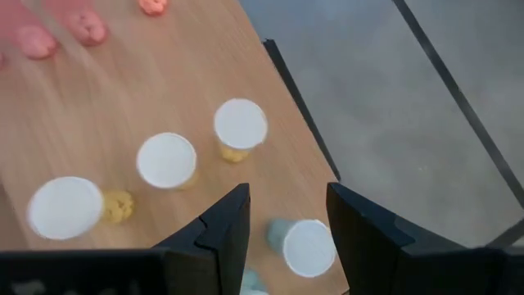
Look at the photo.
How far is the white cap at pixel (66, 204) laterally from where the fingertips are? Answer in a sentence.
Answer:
The side offset from the fingertips to the white cap at pixel (66, 204) works out to 9.6 cm to the left.
